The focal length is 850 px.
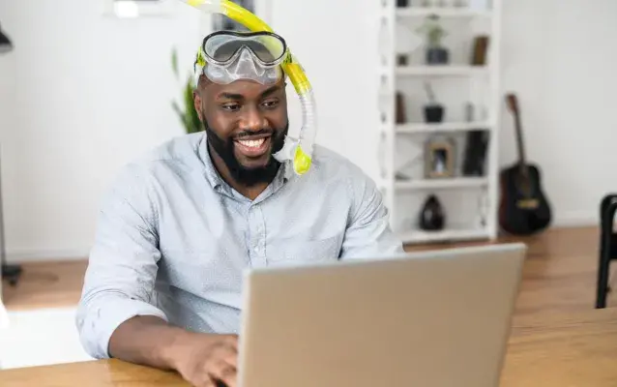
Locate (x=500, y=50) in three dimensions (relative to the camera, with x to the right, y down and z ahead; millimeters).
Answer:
(1271, -945, 5645)

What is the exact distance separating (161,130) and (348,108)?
3.93ft

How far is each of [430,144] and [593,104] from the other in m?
1.37

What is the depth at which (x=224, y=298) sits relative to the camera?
5.61ft

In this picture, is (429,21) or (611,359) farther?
(429,21)

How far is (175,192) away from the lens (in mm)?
1718

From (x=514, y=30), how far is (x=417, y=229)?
1.53 metres

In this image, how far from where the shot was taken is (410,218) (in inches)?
226

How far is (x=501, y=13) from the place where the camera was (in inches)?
224

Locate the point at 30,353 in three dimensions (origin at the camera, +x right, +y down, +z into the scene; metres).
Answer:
(-0.61, 0.35, 1.88)

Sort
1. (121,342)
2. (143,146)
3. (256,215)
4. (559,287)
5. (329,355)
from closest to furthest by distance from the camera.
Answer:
(329,355), (121,342), (256,215), (559,287), (143,146)

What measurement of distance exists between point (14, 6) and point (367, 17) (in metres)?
2.13

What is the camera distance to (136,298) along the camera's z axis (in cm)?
151

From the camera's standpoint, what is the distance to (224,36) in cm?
167

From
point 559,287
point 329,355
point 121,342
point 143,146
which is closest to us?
point 329,355

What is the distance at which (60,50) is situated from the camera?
16.1 feet

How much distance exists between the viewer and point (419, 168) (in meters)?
5.75

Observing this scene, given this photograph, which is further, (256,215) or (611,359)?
(256,215)

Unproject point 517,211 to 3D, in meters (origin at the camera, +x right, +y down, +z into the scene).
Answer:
(1.38, 0.12, 5.62)

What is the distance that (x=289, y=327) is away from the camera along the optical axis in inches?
34.0

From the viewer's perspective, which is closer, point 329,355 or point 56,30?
point 329,355

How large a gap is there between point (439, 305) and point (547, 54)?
5.33 meters

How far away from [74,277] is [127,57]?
132cm
